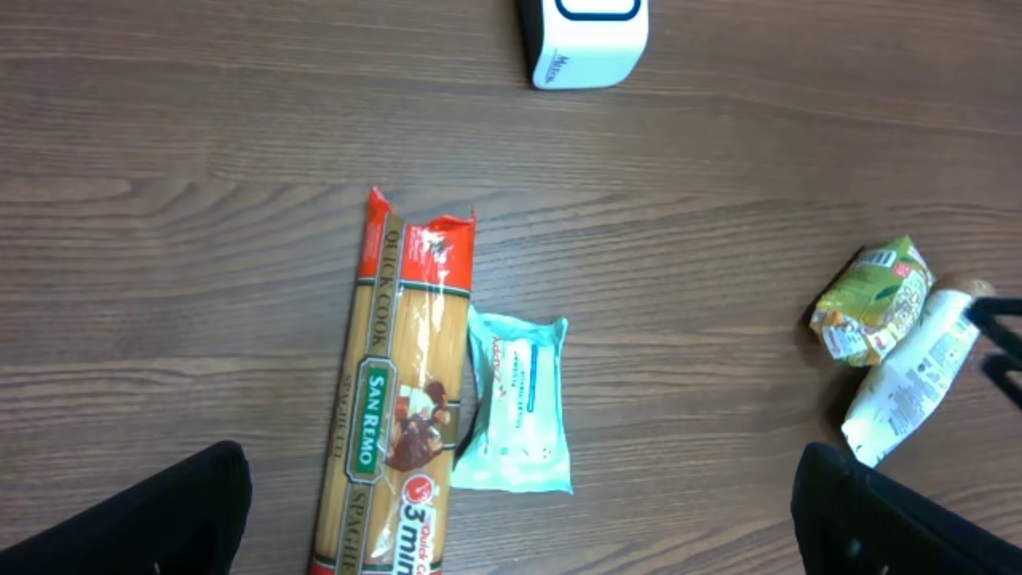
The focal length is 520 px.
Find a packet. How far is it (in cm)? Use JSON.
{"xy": [516, 460], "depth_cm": 36.0}
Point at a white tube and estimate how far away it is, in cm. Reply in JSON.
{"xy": [906, 384], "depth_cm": 44.9}
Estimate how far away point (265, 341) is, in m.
0.358
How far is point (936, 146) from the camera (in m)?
0.558
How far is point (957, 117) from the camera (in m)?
0.572
